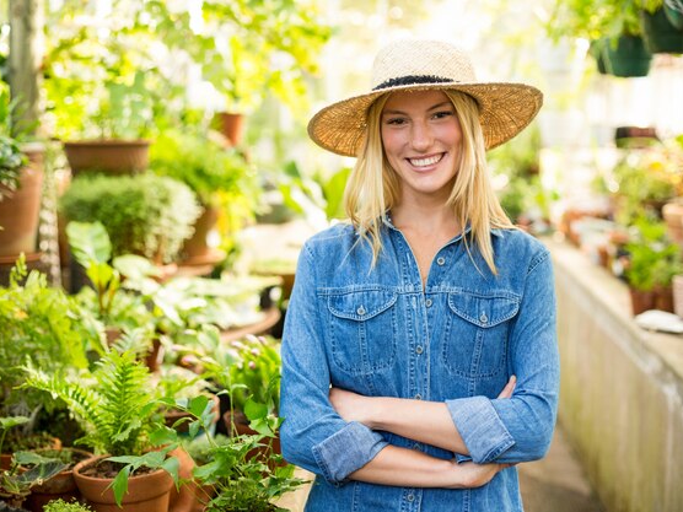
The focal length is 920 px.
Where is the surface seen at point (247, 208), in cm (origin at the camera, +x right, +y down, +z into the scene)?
(-58, -29, 568)

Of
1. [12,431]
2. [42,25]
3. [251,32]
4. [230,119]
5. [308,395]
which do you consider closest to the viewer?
[308,395]

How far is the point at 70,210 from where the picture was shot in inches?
172

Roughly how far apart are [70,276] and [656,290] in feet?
9.04

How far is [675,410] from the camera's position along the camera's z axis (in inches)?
125

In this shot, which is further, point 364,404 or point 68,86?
point 68,86

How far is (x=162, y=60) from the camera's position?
21.1 feet

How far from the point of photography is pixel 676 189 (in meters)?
5.16

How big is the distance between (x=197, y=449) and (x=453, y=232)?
112 centimetres

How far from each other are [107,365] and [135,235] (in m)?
1.92

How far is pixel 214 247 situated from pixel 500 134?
3.21 metres

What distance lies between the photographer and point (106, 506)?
7.04 ft

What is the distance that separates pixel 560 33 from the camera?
14.1ft

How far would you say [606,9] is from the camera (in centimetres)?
418

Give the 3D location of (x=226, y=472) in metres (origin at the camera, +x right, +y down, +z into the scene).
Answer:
(-0.24, 0.46, 1.97)

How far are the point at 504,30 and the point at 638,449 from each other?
10181 millimetres

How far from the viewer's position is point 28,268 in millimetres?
3646

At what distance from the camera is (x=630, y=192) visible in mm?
5591

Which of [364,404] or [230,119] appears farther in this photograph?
[230,119]

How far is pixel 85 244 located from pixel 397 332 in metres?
2.06

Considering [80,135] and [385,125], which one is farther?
[80,135]

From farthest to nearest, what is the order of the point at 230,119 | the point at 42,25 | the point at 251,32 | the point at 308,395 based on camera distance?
the point at 230,119 → the point at 251,32 → the point at 42,25 → the point at 308,395

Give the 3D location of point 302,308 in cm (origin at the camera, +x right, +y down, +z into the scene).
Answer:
(-8, 11, 195)
